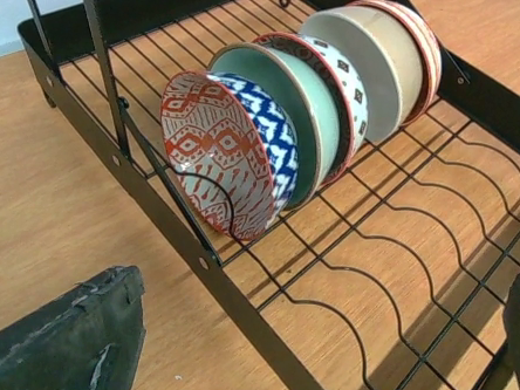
Tell me the sideways offset of the patterned bowl seen at x=272, y=121 relative to the end effector.
1.3 inches left.
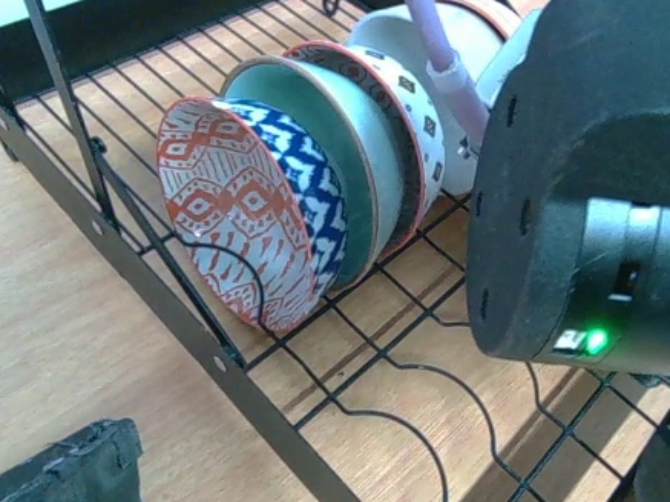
Tell me the sideways offset of the patterned bowl seen at x=253, y=194 relative to the end effector.
3.0 inches left.
